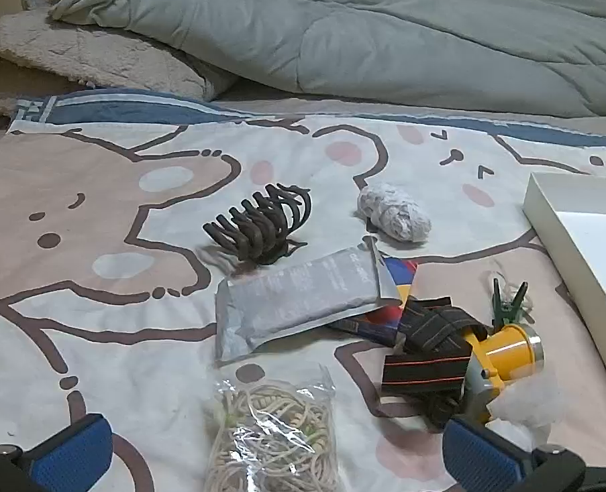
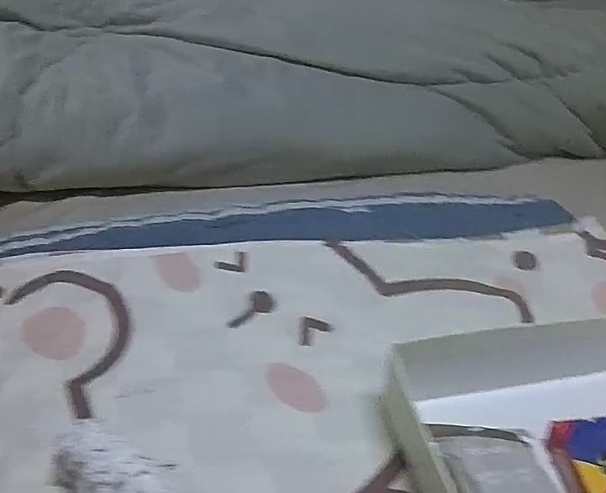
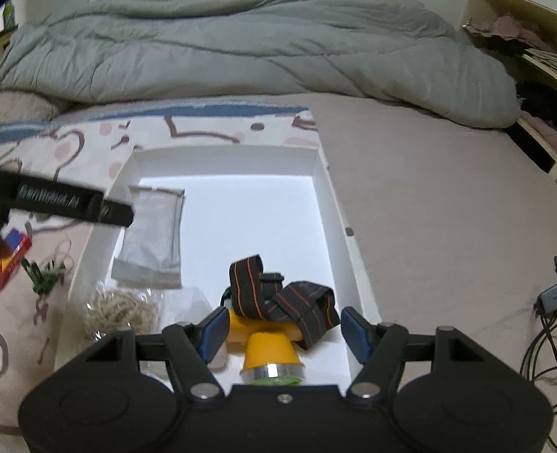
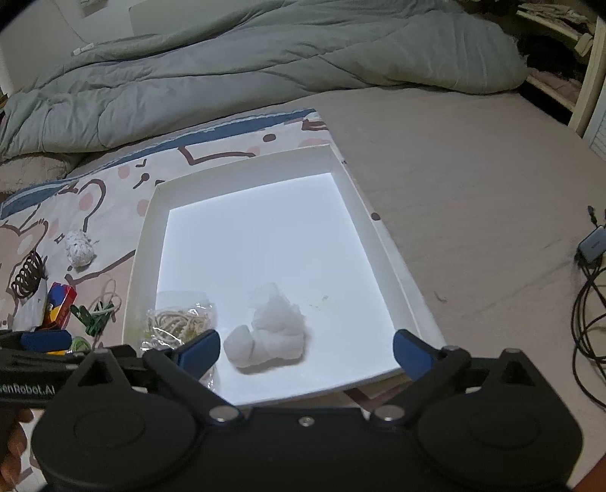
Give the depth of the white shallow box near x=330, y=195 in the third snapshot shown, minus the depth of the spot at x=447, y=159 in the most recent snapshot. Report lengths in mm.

-143 mm

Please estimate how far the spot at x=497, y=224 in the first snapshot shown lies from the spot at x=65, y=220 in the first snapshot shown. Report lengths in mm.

470 mm

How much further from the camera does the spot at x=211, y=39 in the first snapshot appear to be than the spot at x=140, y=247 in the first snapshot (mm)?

278 mm

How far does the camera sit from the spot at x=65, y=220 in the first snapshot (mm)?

487 mm

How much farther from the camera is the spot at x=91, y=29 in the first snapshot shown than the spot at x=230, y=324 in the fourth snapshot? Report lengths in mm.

496 mm

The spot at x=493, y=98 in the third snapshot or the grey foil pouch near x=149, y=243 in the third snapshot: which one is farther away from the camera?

the spot at x=493, y=98 in the third snapshot

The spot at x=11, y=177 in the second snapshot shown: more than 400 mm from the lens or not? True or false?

true

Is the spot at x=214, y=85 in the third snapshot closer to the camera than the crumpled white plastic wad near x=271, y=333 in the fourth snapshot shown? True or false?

false

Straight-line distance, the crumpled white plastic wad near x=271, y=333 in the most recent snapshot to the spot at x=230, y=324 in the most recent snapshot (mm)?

63 mm

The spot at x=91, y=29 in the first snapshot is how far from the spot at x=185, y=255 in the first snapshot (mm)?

572 mm

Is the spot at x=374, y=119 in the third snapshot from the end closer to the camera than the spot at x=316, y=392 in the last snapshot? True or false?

false

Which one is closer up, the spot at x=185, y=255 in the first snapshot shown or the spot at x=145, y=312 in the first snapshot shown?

the spot at x=145, y=312 in the first snapshot shown

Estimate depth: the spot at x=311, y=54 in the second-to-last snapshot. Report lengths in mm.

598 mm

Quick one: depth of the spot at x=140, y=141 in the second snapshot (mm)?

622 mm

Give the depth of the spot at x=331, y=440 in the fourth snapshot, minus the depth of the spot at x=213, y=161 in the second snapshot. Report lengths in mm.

-598 mm

